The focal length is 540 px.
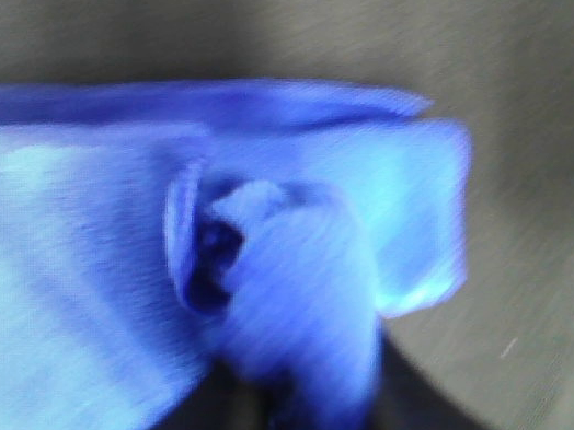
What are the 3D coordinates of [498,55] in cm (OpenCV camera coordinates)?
(9.9, -7.5, 24.9)

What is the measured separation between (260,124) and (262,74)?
0.97 inches

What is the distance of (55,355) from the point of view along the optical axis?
181mm

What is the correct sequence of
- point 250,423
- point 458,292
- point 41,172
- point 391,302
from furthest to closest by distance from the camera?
1. point 458,292
2. point 391,302
3. point 41,172
4. point 250,423

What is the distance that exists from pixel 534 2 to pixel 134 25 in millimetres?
185

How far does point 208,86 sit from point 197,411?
0.141 m

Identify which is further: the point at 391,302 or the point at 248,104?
the point at 391,302

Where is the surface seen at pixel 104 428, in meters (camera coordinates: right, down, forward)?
(-0.060, 0.071, 0.186)

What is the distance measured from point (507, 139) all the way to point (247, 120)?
0.445 ft

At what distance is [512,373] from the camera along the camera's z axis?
0.911 ft

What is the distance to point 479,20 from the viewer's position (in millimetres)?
243

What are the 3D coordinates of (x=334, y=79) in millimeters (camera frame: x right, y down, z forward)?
(20, -56, 220)

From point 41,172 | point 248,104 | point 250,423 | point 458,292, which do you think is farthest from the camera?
point 458,292

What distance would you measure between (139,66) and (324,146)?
72 millimetres

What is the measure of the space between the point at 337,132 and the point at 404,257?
0.060 metres

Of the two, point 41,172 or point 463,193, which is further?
point 463,193

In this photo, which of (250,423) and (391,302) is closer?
(250,423)

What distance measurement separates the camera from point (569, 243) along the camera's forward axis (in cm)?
28.1

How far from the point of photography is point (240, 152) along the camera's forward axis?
19.3 cm

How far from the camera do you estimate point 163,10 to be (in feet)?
0.637

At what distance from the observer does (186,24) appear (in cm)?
19.7

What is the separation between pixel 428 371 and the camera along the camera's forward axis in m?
0.258

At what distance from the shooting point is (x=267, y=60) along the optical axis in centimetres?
21.0
